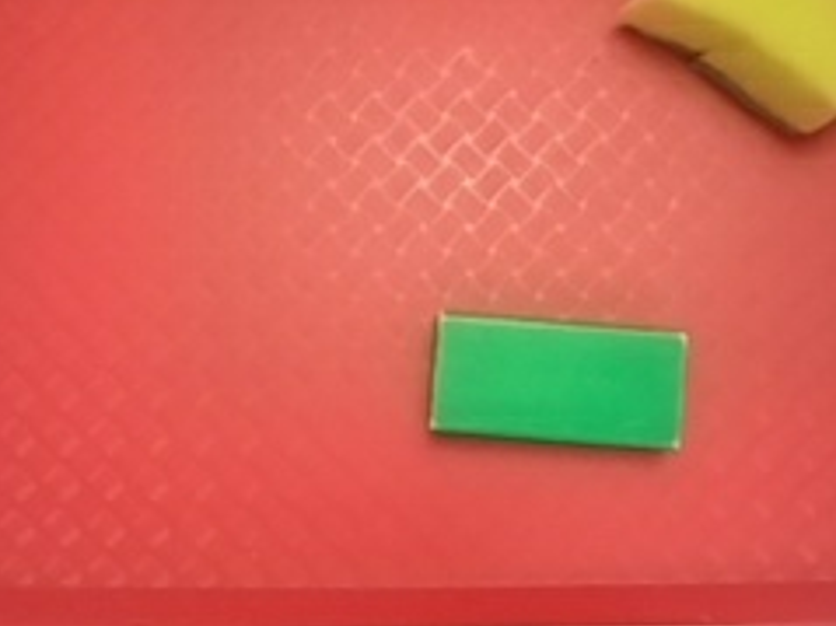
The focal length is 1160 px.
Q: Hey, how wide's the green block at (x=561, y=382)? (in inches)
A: For the green block at (x=561, y=382), the width is 1.2 in.
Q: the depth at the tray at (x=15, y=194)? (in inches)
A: The distance from the camera to the tray at (x=15, y=194) is 11.7 in.
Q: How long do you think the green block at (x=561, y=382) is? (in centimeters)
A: Tip to tip, the green block at (x=561, y=382) measures about 6.3 cm.
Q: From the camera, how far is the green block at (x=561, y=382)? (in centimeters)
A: From where the picture was taken, the green block at (x=561, y=382) is about 28.3 cm away.
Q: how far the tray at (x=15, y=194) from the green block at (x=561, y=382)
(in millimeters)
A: Straight-line distance, the tray at (x=15, y=194) to the green block at (x=561, y=382): 149 mm.
